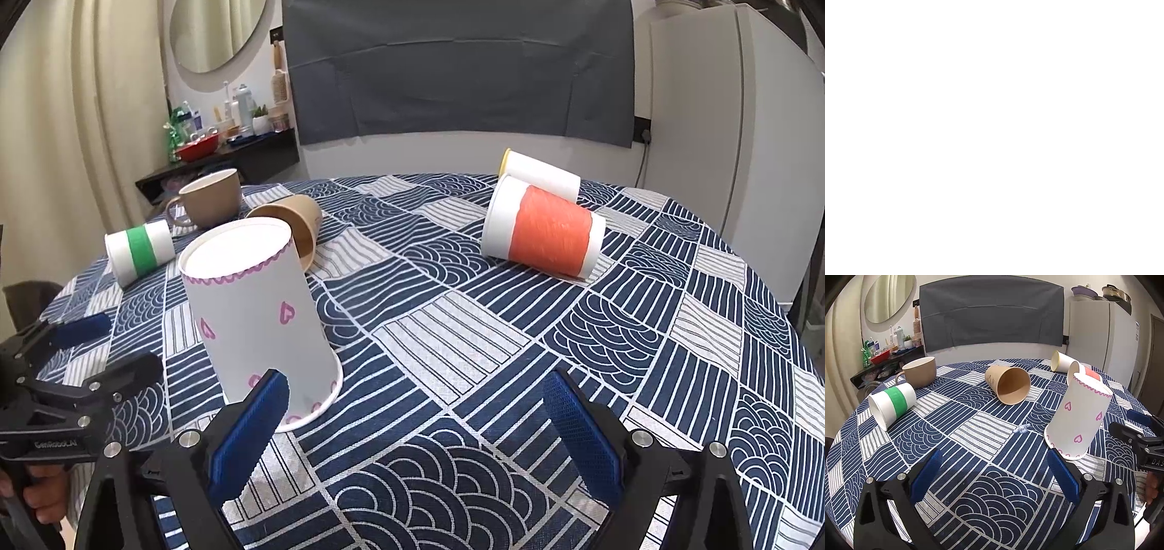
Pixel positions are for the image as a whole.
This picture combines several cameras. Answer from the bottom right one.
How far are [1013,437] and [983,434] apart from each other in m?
0.042

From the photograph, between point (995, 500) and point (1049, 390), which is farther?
point (1049, 390)

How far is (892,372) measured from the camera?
2.265 feet

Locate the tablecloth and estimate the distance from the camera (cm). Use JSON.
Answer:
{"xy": [973, 427], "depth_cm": 19.4}

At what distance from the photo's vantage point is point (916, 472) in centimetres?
7.0

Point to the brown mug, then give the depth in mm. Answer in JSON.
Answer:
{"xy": [920, 372], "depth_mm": 280}

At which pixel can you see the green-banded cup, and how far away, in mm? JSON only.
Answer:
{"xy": [892, 404], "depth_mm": 176}

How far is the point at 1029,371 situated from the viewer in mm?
379

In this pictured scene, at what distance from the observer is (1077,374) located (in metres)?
0.123

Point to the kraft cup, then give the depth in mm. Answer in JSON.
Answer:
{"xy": [1009, 385], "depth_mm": 271}

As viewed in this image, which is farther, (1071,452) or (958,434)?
(958,434)

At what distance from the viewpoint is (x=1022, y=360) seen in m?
0.473

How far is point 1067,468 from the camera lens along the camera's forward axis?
0.249 feet

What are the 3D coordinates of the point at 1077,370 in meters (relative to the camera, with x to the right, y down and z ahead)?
(0.207, -0.105, 0.264)

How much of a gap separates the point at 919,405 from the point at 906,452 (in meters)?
0.123

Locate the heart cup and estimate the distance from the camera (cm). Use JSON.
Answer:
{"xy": [1078, 419], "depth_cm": 11.4}

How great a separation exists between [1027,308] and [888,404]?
1.063 m

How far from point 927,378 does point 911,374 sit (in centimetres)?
4.5

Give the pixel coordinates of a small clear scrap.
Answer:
[1021, 428]

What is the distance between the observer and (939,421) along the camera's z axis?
0.205m

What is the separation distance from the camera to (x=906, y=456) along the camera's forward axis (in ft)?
0.481

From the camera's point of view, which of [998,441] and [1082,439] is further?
[998,441]

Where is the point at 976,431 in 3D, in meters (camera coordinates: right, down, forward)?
(-0.025, 0.027, 0.188)
